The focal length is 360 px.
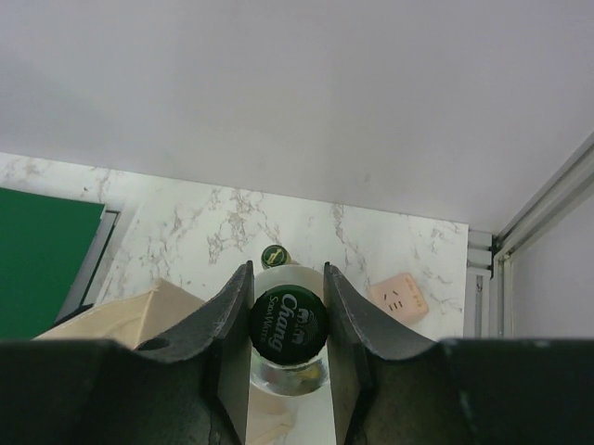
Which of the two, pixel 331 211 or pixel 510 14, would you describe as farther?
pixel 331 211

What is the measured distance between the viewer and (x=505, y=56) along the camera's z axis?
295 mm

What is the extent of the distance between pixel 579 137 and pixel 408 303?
0.24 meters

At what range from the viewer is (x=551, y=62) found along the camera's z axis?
11.42 inches

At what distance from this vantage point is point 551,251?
0.43m

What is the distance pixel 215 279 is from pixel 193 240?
0.08 meters

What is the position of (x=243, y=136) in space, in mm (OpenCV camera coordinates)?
(-69, -115, 481)

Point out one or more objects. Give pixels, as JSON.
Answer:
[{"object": "bottle", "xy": [286, 324]}]

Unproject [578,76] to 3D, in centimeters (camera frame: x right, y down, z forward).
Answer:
(23.2, -12.1, 29.5)

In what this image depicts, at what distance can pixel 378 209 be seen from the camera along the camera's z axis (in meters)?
0.56

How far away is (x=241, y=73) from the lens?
0.38 metres

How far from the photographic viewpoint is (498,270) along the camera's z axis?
1.740 feet

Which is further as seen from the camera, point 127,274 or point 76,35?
point 127,274

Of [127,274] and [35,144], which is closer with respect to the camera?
[127,274]

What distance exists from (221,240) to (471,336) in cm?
38.3

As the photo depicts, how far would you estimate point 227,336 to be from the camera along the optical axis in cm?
8.0

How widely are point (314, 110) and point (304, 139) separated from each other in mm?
55

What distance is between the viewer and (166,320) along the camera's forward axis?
280 millimetres
